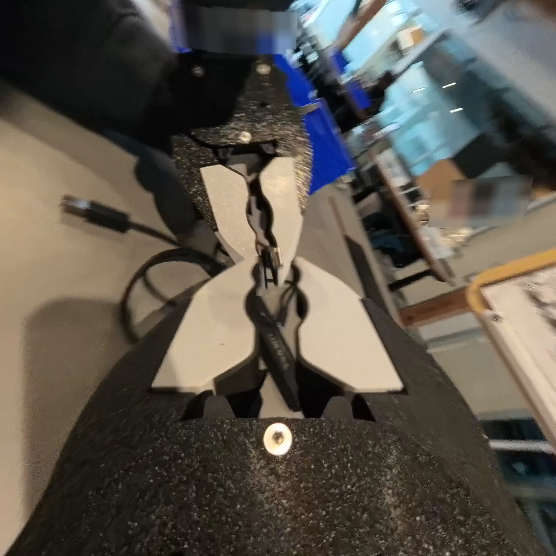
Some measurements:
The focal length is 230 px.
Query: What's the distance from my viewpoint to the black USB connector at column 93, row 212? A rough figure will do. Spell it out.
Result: Six inches.
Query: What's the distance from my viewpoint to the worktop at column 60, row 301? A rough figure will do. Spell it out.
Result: Five inches.
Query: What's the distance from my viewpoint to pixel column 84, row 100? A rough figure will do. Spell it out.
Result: Seven inches.
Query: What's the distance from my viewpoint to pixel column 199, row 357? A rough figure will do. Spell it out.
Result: Three inches.
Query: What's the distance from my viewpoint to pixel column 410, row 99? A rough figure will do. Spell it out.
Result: One hundred seventy-four inches.
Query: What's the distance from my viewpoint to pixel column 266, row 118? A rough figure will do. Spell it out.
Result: Six inches.
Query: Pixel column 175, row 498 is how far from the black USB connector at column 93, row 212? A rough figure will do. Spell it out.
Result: Seven inches.
